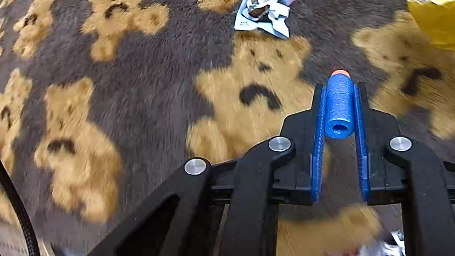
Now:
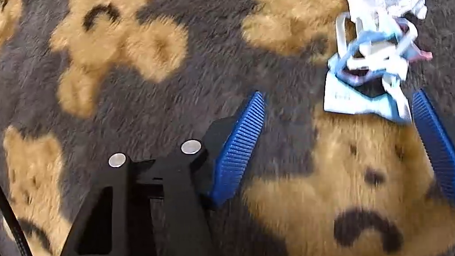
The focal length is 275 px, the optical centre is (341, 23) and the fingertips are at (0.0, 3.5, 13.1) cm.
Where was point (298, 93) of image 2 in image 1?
[225, 28]
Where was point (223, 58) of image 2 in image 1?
[187, 18]
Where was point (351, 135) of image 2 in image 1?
[252, 46]
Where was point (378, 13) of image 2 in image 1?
out of view
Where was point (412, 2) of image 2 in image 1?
out of view
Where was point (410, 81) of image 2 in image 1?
[290, 17]
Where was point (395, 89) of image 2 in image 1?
[279, 21]
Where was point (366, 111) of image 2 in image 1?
[257, 30]
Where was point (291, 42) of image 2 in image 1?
[223, 6]
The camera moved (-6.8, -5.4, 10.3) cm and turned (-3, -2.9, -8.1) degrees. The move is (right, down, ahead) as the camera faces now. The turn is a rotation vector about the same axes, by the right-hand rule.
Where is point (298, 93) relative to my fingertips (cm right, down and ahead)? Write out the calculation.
Same point in image 1: (225, 28)
Lens distortion: small
With the camera's turn undone = (225, 28) rotated by (3, 2.9, 8.1) degrees = (242, -1)
Parallax in y = -1 - 93 = -94 px
Pixels from centre = -1 - 23 = -24 px
Depth = (focal length · move down - pixels from centre · move ahead) / parallax = (275 · (-5.4) - (-24) · 10.3) / (-94) = (-1485 - (-247.2)) / (-94) = -1237.8 / (-94) = 13.2 cm
Right of the camera = (x - centre x) · depth / focal length = (298 - 341) · 13.2 / 275 = -2.1 cm
Down from the camera = (y - centre y) · depth / focal length = (93 - 23) · 13.2 / 275 = 3.4 cm
Offset = (right, down, depth) - fingertips = (-2.1, 3.4, 13.2) - (0.0, 3.5, 13.1) = (-2.1, -0.1, 0.1) cm
Between the fingers? maybe
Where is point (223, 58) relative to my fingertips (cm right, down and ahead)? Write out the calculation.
Same point in image 1: (187, 18)
Lens distortion: too large to triangulate
Depth by eye ≈ 13.2 cm
Right of the camera ≈ -6.1 cm
Down from the camera ≈ 1.8 cm
Offset = (right, down, depth) - fingertips = (-6.1, 1.8, 13.2) - (0.0, 3.5, 13.1) = (-6.1, -1.7, 0.1) cm
Between the fingers? no
